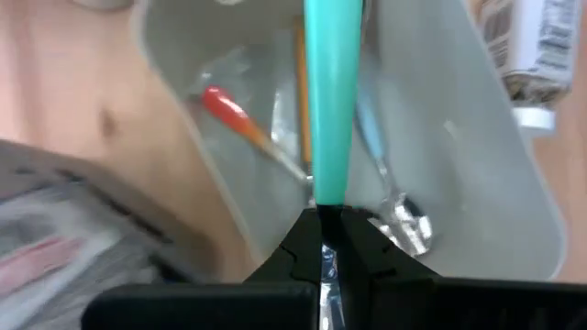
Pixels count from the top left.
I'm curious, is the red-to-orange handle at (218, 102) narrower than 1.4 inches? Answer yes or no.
Yes.
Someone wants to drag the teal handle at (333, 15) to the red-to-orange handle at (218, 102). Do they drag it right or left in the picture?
Left.
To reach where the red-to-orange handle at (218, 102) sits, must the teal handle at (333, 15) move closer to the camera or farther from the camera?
Farther.
